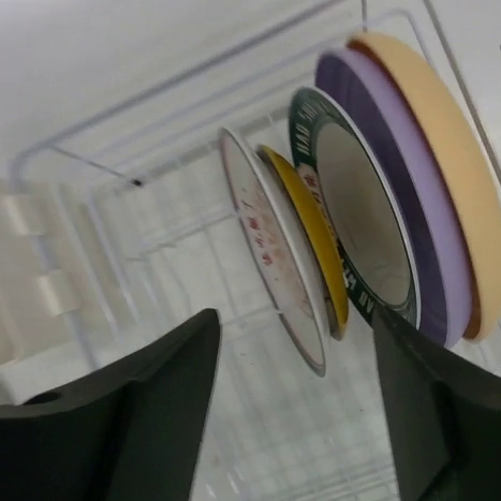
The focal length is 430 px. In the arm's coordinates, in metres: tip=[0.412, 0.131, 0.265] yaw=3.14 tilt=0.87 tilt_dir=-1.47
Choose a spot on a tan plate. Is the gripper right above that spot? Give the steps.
Tan plate: at (441, 118)
Spot straight below the gripper: (323, 291)
Gap right in the image ≈ 0.057 m
Gap up in the image ≈ 0.079 m
Image right, in the arm's axes = (cos(yaw), sin(yaw)) = (cos(3.14), sin(3.14)) = (-1.000, 0.002)
Image up, in the arm's axes = (-sin(yaw), cos(yaw)) = (-0.002, -1.000)
Move = gap right × image right + gap up × image up = 0.057 × (-1.000, 0.002) + 0.079 × (-0.002, -1.000) = (-0.057, -0.079) m
Goal = tip + move = (0.412, 0.131) + (-0.057, -0.079) = (0.355, 0.052) m
Length of the move = √((-0.057)² + (-0.079)²) = 0.097 m
Lined up (within 0.02 m)? 0.097 ≥ 0.02, so no
